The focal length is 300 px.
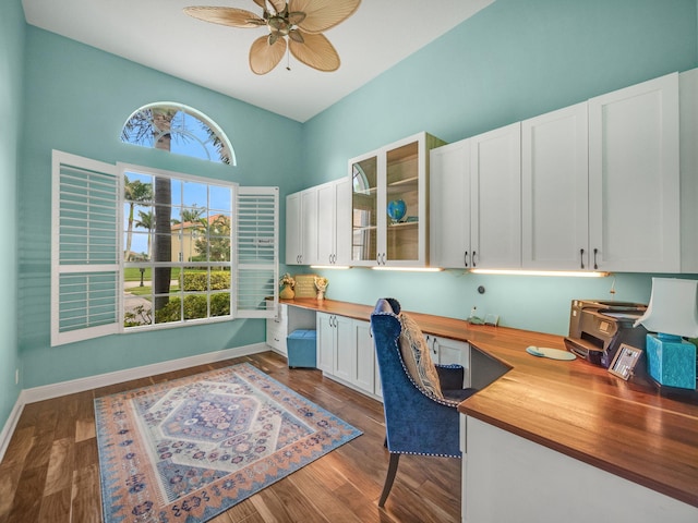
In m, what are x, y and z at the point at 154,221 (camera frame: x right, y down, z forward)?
(-2.42, -0.50, 3.68)

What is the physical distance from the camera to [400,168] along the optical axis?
292cm

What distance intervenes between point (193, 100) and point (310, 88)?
1.55 meters

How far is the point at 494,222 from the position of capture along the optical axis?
2.27 meters

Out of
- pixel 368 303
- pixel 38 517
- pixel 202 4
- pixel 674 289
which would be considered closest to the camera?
pixel 674 289

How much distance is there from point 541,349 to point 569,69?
209 cm

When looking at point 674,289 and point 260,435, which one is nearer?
point 674,289

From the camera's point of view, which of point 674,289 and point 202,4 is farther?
point 202,4

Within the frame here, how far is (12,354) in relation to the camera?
8.25 feet

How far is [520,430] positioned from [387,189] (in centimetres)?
235

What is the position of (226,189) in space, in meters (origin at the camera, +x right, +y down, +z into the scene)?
(-1.75, -1.03, 4.21)

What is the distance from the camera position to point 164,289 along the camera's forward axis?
12.5 ft

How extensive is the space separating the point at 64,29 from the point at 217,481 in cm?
438

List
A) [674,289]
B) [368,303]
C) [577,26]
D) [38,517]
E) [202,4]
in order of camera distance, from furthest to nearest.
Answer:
[368,303] > [202,4] > [577,26] > [38,517] > [674,289]

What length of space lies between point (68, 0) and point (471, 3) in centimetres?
357

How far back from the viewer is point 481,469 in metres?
1.15

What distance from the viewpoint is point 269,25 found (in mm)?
2012

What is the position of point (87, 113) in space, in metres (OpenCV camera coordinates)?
(-2.81, -1.59, 3.18)

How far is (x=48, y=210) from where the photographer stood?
2.94m

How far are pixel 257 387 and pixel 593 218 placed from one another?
3.30m

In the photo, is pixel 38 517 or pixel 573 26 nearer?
pixel 38 517

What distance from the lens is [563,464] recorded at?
0.95 m

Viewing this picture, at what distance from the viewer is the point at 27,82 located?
9.43ft
